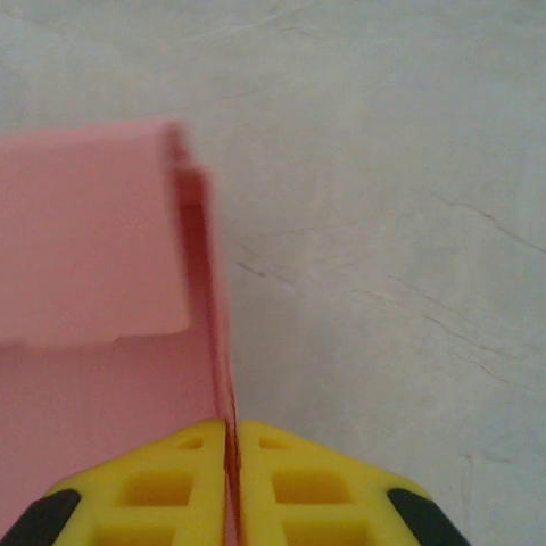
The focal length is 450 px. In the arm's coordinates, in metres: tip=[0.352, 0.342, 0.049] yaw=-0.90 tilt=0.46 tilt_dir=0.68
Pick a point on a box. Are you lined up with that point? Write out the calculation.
Box: pixel (47, 306)
Spot straight below the gripper: (232, 401)
Error right in the image: about -0.035 m
Error up in the image: about 0.029 m
Image right, in the arm's axes = (cos(yaw), sin(yaw)) = (cos(-0.90), sin(-0.90)) = (0.622, -0.783)
Image up, in the arm's axes = (-sin(yaw), cos(yaw)) = (0.783, 0.622)
Move = error right * image right + error up * image up = -0.035 * (0.622, -0.783) + 0.029 * (0.783, 0.622) = (0.001, 0.045) m
Target = tip + move = (0.352, 0.342) + (0.001, 0.045) = (0.353, 0.387) m
Length of the move = sqrt(0.001^2 + 0.045^2) = 0.045 m
Lined up (within 0.02 m)? 0.045 >= 0.02, so no
